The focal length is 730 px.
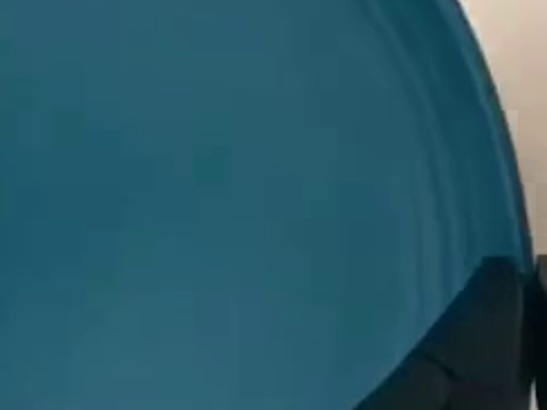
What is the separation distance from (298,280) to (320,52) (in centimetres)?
4.0

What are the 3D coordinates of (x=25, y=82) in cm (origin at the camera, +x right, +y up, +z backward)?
(-4.5, 2.4, -15.1)

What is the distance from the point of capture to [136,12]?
13.9 centimetres

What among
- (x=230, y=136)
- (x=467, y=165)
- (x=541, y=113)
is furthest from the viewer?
(x=541, y=113)

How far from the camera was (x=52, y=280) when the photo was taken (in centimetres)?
15.6

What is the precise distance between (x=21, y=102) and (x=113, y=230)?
30mm

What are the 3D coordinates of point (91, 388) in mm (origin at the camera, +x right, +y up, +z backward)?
(-34, -35, -155)

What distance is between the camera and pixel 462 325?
79mm

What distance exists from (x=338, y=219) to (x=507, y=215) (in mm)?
31

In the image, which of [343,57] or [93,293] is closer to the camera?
[343,57]

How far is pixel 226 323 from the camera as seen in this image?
141 millimetres

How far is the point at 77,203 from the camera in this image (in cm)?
15.1

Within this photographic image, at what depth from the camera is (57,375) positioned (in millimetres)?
158

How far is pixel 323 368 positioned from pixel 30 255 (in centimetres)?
6.3

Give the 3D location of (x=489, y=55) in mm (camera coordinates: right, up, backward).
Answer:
(57, 39, -184)

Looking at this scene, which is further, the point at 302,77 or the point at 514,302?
the point at 302,77

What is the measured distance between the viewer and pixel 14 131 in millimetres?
154

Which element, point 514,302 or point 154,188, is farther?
point 154,188

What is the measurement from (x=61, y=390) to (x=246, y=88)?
2.82 inches

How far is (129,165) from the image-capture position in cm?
14.5

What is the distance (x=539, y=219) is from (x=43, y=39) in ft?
0.39

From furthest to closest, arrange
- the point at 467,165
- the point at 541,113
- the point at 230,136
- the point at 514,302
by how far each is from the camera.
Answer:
the point at 541,113, the point at 230,136, the point at 467,165, the point at 514,302

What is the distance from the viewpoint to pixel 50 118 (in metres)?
0.15
